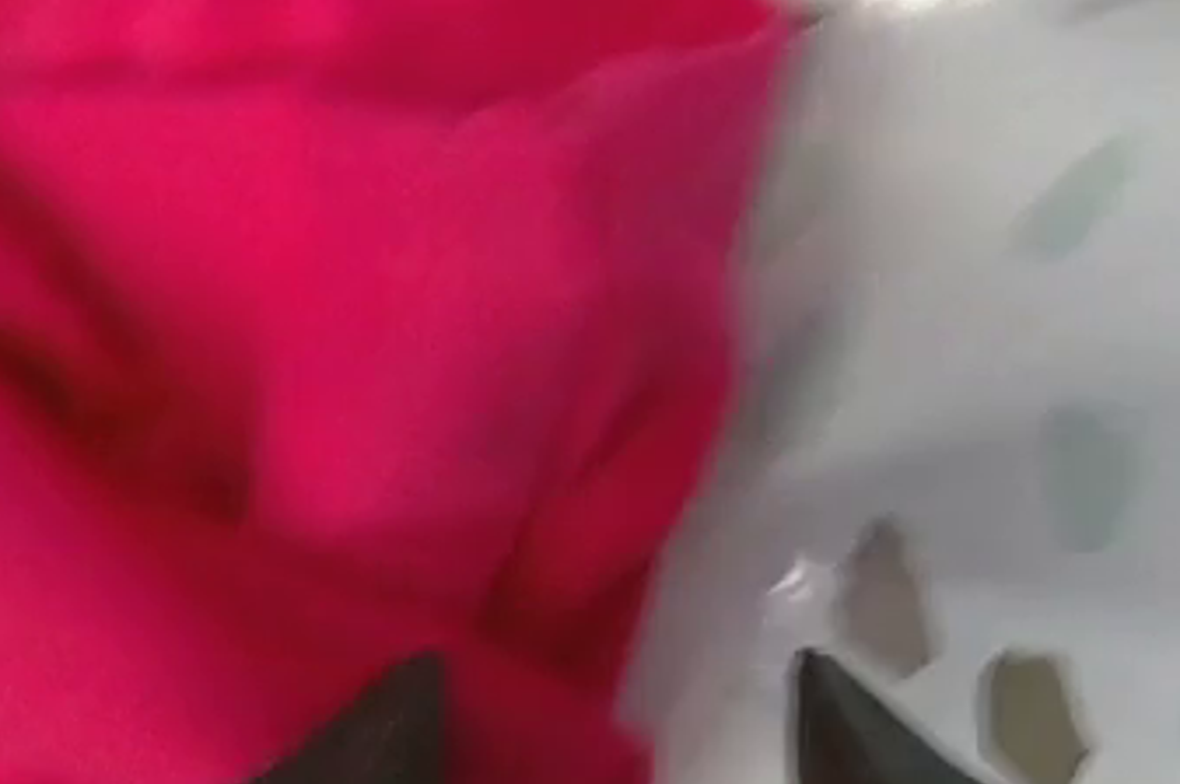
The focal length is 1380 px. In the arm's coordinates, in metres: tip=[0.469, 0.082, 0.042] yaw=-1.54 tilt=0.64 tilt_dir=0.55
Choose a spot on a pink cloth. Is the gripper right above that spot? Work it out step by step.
Pink cloth: at (113, 208)
Going straight down, the gripper lands at: (693, 592)
Offset right in the image ≈ -0.069 m
Offset up in the image ≈ 0.047 m
Image right, in the arm's axes = (cos(yaw), sin(yaw)) = (cos(-1.54), sin(-1.54)) = (0.031, -1.000)
Image up, in the arm's axes = (-sin(yaw), cos(yaw)) = (1.000, 0.031)
Move = offset right × image right + offset up × image up = -0.069 × (0.031, -1.000) + 0.047 × (1.000, 0.031) = (0.045, 0.070) m
Target = tip + move = (0.469, 0.082) + (0.045, 0.070) = (0.514, 0.152) m
Distance to move = √(0.045² + 0.070²) = 0.083 m
Lined up (within 0.02 m)? 0.083 ≥ 0.02, so no
